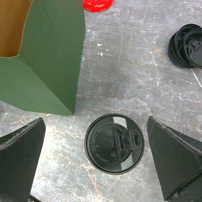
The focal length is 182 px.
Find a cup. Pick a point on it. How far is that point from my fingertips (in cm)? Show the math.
Where the fingertips would meet: at (95, 122), depth ≈ 15.0 cm
Cup: at (114, 143), depth ≈ 26.3 cm
Ahead = object depth − fingertip depth = 26.3 − 15.0 = 11.3 cm
Right of the fingertips ≈ 2.6 cm
Down from the fingertips ≈ 4.4 cm
Straight-line distance = √(ahead² + right² + down²) = √(11.3² + 2.6² + 4.4²) = 12.4 cm
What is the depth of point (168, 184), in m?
0.107
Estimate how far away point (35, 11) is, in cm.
14.2
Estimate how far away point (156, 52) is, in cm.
42.5
